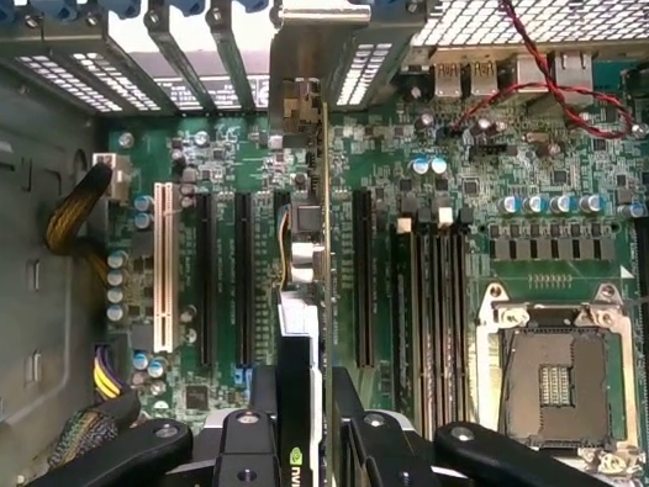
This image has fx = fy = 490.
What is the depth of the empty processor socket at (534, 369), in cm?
24.2
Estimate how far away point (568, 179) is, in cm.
25.1
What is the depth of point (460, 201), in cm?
25.4
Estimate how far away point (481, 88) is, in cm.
24.2
